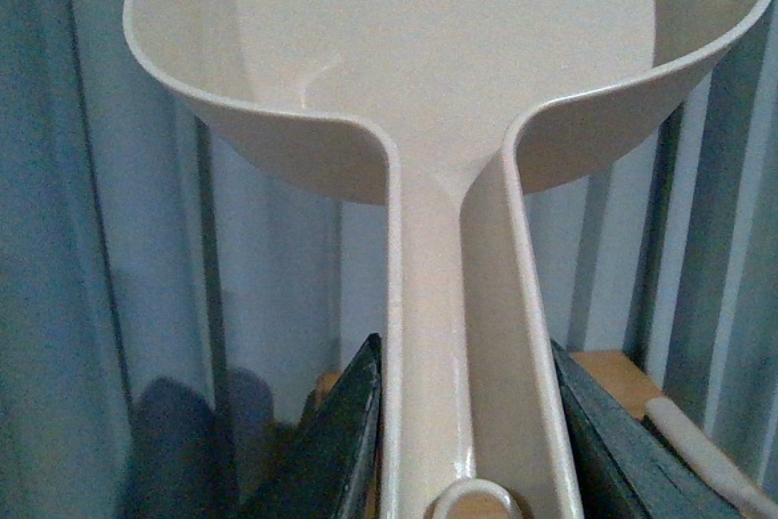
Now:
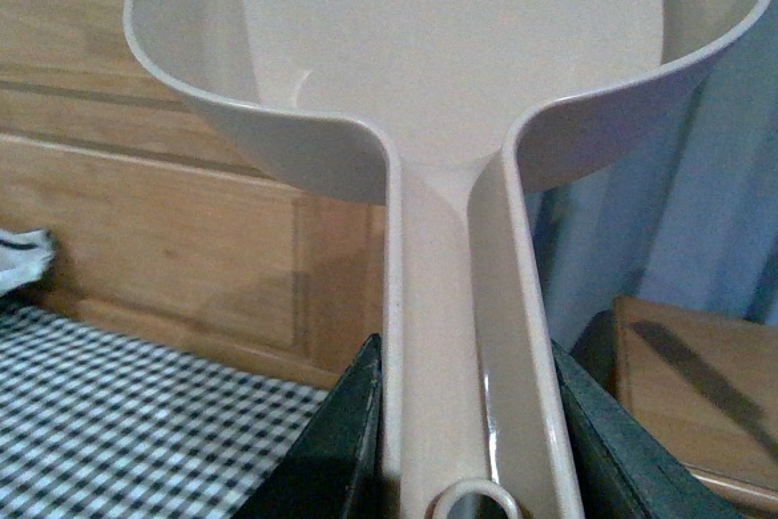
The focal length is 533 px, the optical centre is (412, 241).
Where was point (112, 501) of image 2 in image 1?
out of view
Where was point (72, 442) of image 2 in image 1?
out of view
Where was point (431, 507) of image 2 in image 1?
moved
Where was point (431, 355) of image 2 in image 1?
moved
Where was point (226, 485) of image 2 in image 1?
out of view
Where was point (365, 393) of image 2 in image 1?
on the gripper
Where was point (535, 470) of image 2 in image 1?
on the gripper
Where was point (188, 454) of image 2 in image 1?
out of view
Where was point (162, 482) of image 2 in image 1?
out of view
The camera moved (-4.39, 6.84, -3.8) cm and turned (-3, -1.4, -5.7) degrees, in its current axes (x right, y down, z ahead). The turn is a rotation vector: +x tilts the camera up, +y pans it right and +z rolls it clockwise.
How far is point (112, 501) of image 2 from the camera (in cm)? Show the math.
Same point in image 1: out of view, so can't triangulate
Depth: about 44.3 cm
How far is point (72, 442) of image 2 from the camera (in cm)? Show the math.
Same point in image 1: out of view, so can't triangulate
Depth: about 50.0 cm
